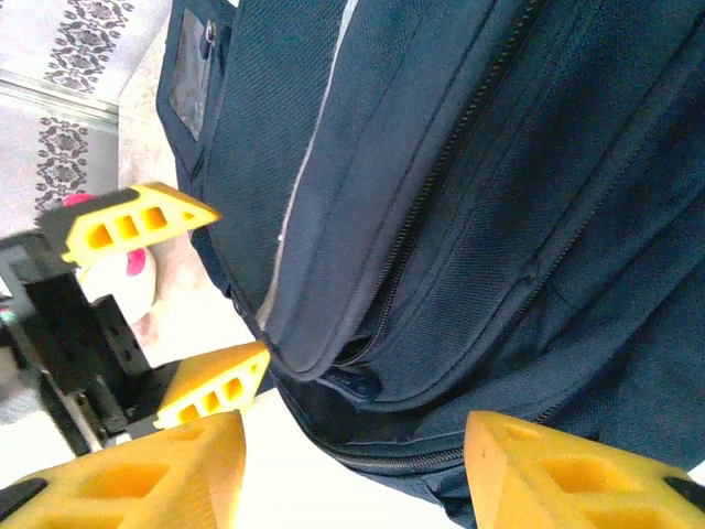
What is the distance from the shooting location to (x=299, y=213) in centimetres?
16.7

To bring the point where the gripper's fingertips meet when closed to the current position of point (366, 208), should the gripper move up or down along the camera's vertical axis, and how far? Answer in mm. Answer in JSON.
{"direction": "up", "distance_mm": 55}

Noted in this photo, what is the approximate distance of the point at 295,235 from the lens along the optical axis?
0.565ft

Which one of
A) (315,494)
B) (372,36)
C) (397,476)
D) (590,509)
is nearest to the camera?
(590,509)

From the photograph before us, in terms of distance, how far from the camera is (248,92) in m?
0.20

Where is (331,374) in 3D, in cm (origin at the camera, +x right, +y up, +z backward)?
(-1.0, -5.0, -20.6)

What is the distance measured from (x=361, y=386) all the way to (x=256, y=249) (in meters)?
0.09

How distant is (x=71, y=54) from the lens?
2.153ft

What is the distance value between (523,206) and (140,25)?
0.68m

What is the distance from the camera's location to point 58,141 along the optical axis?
0.73 meters

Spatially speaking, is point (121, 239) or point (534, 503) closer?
point (534, 503)

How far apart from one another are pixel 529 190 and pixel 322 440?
15.1 centimetres

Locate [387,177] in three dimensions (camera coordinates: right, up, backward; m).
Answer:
(0.010, 0.028, -0.132)

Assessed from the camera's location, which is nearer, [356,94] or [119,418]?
[356,94]

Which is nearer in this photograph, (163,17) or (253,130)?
(253,130)

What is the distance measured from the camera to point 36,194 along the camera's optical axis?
69.0 centimetres

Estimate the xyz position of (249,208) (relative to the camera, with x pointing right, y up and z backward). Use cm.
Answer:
(-5.3, 3.1, -22.3)

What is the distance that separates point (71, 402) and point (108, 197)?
0.09 metres

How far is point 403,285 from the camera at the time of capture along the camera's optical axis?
17.3 cm

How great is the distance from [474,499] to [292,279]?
0.12 metres

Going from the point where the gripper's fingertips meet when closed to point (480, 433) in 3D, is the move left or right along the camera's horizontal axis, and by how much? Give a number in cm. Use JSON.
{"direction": "right", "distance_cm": 2.4}

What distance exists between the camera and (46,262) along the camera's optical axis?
175mm

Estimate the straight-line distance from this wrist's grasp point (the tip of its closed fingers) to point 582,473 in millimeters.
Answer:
44

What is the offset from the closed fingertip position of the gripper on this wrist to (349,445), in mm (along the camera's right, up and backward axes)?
(-2, -46, -105)

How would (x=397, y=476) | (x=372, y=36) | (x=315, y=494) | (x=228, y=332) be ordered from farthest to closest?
(x=228, y=332), (x=315, y=494), (x=397, y=476), (x=372, y=36)

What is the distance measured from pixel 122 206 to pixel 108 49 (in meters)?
0.62

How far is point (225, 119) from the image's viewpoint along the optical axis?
224 mm
